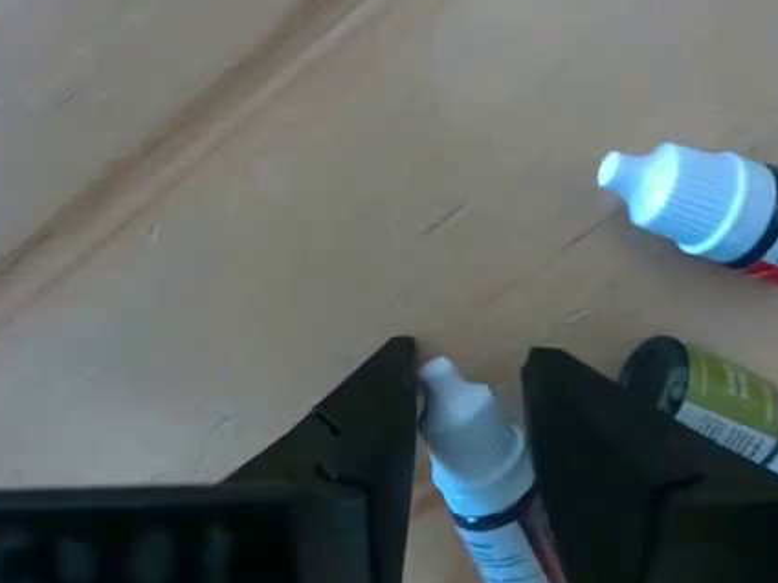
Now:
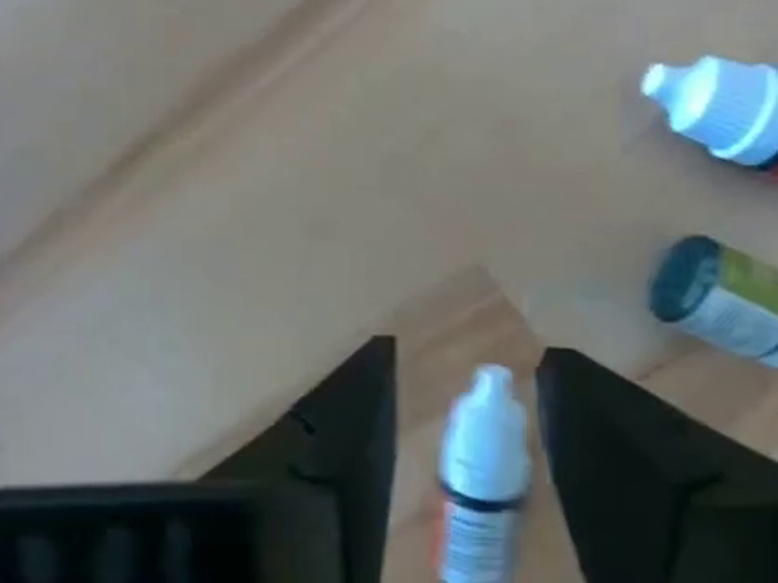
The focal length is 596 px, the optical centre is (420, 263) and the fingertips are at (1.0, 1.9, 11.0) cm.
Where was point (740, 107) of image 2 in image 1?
[706, 200]
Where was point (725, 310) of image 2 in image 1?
[702, 424]
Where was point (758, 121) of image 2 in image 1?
[728, 216]
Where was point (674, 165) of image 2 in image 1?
[637, 260]
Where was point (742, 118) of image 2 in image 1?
[709, 212]
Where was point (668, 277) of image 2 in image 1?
[636, 383]
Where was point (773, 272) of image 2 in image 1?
[748, 374]
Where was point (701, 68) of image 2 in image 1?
[661, 157]
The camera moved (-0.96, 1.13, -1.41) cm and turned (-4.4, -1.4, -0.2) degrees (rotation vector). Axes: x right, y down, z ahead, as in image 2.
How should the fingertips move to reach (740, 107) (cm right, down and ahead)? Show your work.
In image 1: (706, 200)
Lens distortion: small
With the camera's turn undone = (706, 200) rotated by (4.4, 1.4, 0.2) degrees = (728, 153)
Disparity in y = 153 - 107 = 46 px
Pixels from centre = 153 - 263 = -110 px
Depth = (focal length * move down - pixels from centre * move ahead) / disparity = (596 * 1.13 - (-110) * (-1.41)) / 46 = (673.48 - 155.1) / 46 = 518.38 / 46 = 11.3 cm
Right of the camera = (x - centre x) * depth / focal length = (740 - 420) * 11.3 / 596 = 6.1 cm
Down from the camera = (y - centre y) * depth / focal length = (107 - 263) * 11.3 / 596 = -3.0 cm
Offset = (right, down, depth) - fingertips = (6.1, -3.0, 11.3) - (1.0, 1.9, 11.0) = (5.1, -4.9, 0.3) cm
Between the fingers? no
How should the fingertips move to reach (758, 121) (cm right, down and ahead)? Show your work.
In image 1: (728, 216)
Lens distortion: small
With the camera's turn undone = (728, 216) rotated by (4.4, 1.4, 0.2) degrees = (750, 170)
Disparity in y = 170 - 121 = 49 px
Pixels from centre = 170 - 263 = -93 px
Depth = (focal length * move down - pixels from centre * move ahead) / disparity = (596 * 1.13 - (-93) * (-1.41)) / 49 = (673.48 - 131.13) / 49 = 542.35 / 49 = 11.1 cm
Right of the camera = (x - centre x) * depth / focal length = (758 - 420) * 11.1 / 596 = 6.3 cm
Down from the camera = (y - centre y) * depth / focal length = (121 - 263) * 11.1 / 596 = -2.6 cm
Offset = (right, down, depth) - fingertips = (6.3, -2.6, 11.1) - (1.0, 1.9, 11.0) = (5.3, -4.5, 0.1) cm
Between the fingers? no
